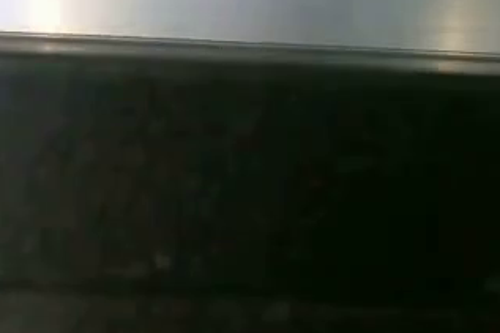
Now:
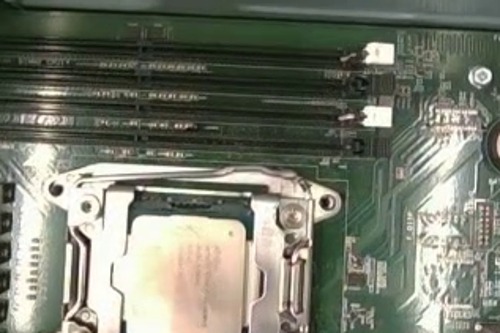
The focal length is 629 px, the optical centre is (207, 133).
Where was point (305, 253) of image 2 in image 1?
out of view
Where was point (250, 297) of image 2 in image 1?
out of view
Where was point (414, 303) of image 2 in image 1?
out of view
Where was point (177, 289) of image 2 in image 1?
out of view
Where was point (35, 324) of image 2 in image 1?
out of view
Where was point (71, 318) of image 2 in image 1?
out of view
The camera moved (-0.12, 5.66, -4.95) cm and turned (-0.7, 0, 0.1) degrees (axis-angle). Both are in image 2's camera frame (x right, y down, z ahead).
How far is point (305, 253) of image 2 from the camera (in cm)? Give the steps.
Same point in image 1: out of view, so can't triangulate
Depth ≈ 21.0 cm
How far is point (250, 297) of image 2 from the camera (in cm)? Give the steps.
Same point in image 1: out of view, so can't triangulate
Depth ≈ 20.8 cm
